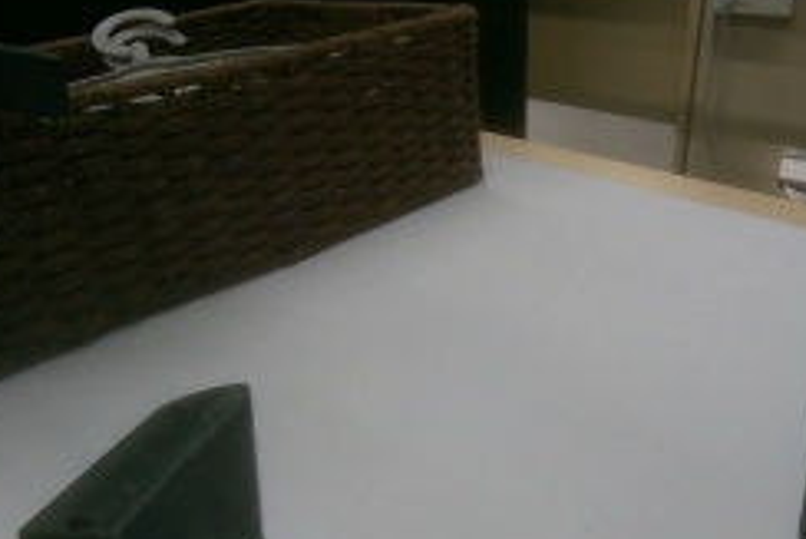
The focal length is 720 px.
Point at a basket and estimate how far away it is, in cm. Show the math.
Location: (216, 166)
Edge pixels: (126, 82), (213, 290)
Span in pixels = √((213 - 126)² + (290 - 82)²) = 225 px
Real span ≈ 11.8 cm
Depth = focal length · real span / span in pixels = 720 · 11.8 / 225 = 37.8 cm
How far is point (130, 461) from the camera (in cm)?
7.7
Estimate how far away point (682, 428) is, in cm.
30.0
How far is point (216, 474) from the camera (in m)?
0.09
